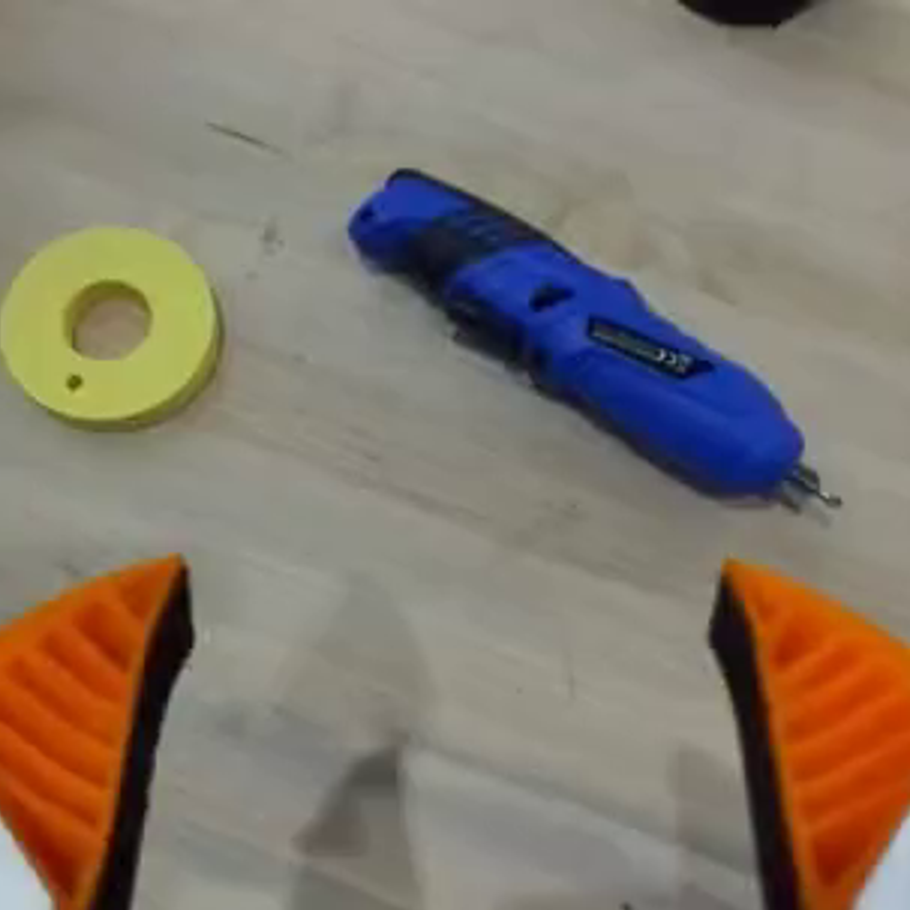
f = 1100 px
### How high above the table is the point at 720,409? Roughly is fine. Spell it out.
Four centimetres

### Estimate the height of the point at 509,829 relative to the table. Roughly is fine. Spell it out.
Zero centimetres

